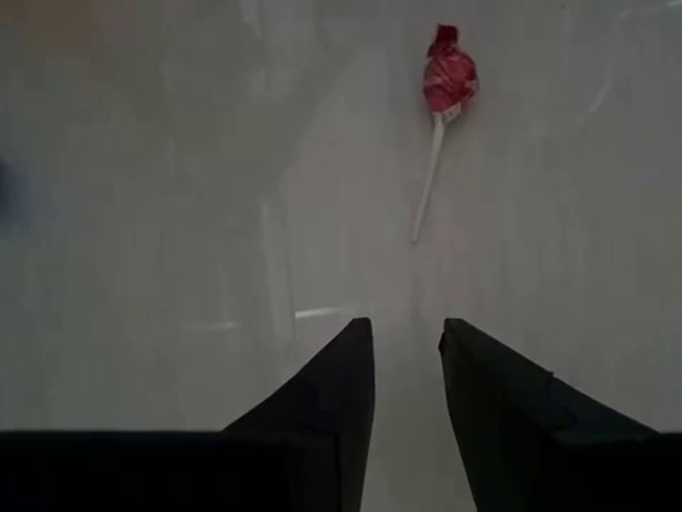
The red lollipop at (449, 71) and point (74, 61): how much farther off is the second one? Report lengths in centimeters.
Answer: Roughly 4.8cm.
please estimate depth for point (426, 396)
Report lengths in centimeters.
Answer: Roughly 16.4cm.
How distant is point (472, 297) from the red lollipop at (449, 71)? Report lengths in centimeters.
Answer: Roughly 8.5cm.
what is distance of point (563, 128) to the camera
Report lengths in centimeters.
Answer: Roughly 17.5cm.
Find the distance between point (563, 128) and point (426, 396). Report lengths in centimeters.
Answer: Roughly 11.4cm.
